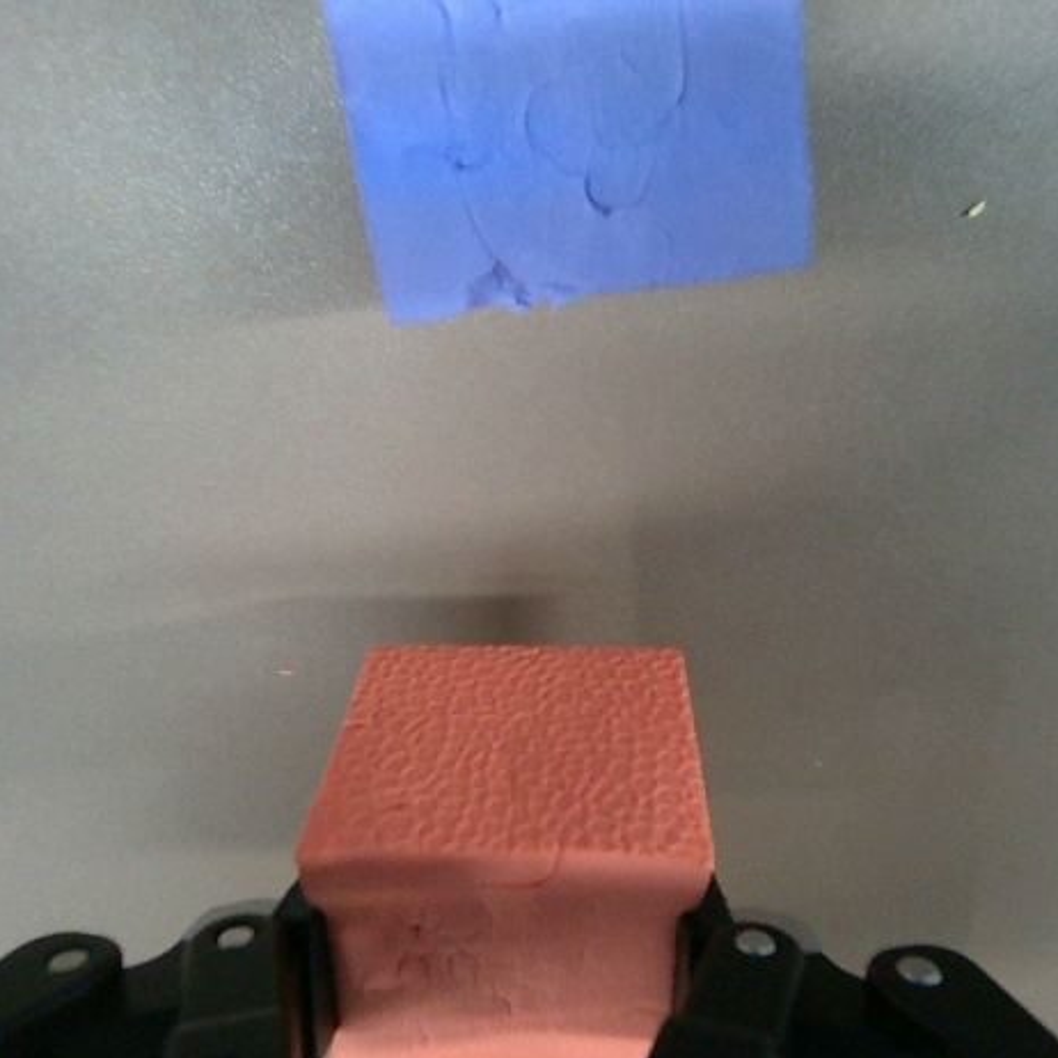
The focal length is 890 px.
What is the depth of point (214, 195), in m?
0.170
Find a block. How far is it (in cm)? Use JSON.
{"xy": [502, 882], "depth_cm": 12.0}
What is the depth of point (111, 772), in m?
0.222
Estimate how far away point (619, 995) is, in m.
0.129
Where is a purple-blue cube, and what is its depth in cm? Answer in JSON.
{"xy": [571, 143], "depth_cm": 11.7}
